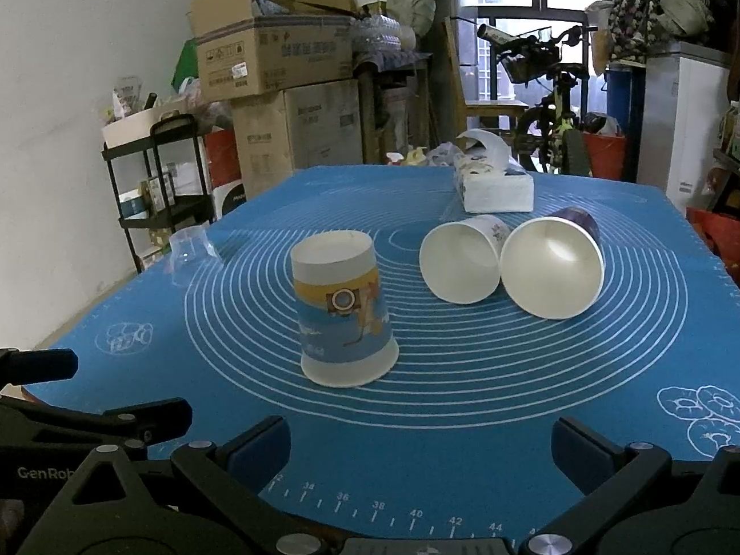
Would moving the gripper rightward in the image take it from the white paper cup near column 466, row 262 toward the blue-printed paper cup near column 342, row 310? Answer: No
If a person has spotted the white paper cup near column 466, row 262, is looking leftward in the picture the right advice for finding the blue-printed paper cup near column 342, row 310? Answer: Yes
